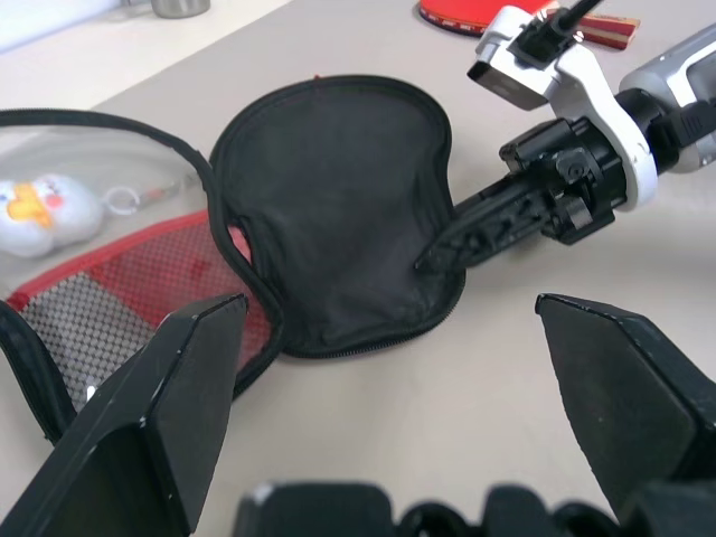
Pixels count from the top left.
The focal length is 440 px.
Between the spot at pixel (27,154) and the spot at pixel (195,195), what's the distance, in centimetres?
approximately 14 centimetres
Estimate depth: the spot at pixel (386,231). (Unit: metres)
approximately 0.27 metres
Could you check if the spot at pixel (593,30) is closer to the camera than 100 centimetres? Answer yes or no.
yes
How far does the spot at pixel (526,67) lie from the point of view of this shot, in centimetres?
approximately 21 centimetres
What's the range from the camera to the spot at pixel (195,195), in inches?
approximately 12 inches
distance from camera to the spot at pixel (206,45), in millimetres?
approximately 472 millimetres
